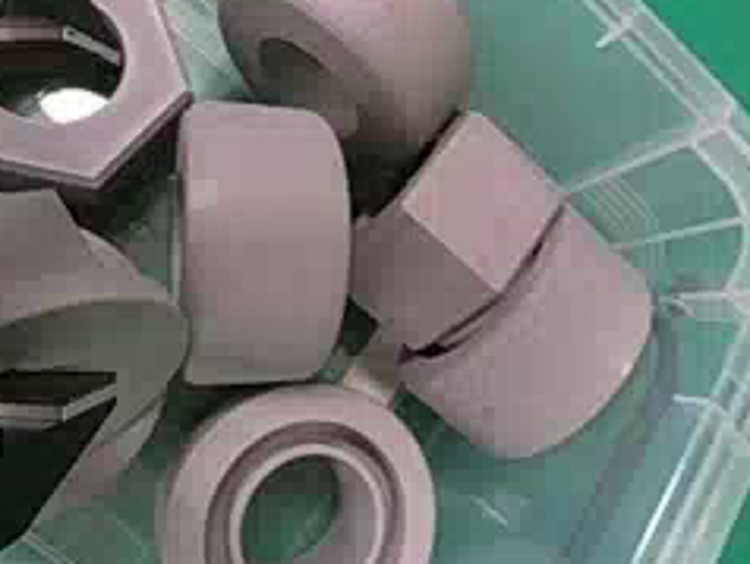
In the real world, how wide is the hexagonal nut near (445,247)? Tell me briefly.
=> I'd estimate 4.9 centimeters.
Can u tell how long the hexagonal nut near (445,247) is
Tell me briefly.
=> around 8.3 centimeters
